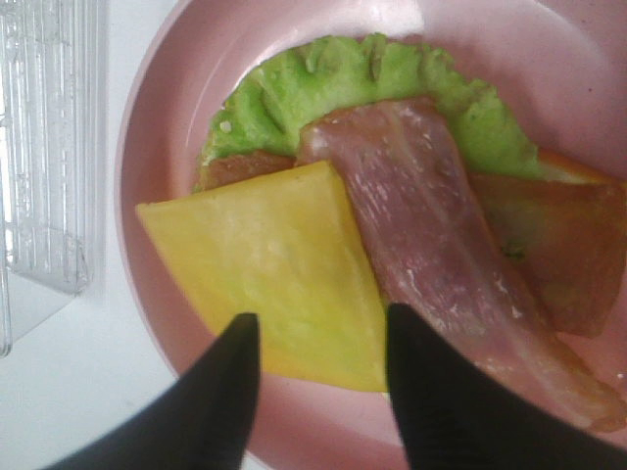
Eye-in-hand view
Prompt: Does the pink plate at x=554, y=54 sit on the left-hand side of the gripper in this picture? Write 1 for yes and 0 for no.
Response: 0

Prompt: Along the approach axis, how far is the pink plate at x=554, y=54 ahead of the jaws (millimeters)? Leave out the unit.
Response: 50

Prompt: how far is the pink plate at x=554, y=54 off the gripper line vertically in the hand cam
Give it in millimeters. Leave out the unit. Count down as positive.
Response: -65

